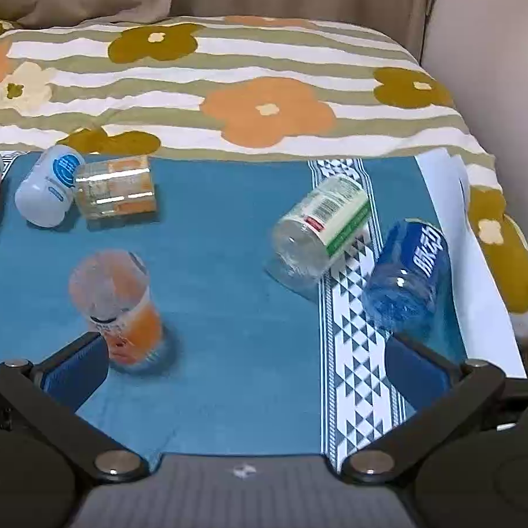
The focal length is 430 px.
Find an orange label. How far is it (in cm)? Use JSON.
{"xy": [116, 192], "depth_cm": 40.2}
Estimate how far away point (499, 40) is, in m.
0.88
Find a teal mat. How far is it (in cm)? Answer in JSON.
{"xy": [225, 342], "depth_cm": 34.7}
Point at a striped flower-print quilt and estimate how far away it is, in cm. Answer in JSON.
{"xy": [179, 75], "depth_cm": 98.1}
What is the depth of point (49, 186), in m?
0.39
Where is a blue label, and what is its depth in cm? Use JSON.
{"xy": [65, 168], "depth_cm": 41.4}
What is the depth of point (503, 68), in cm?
87.7
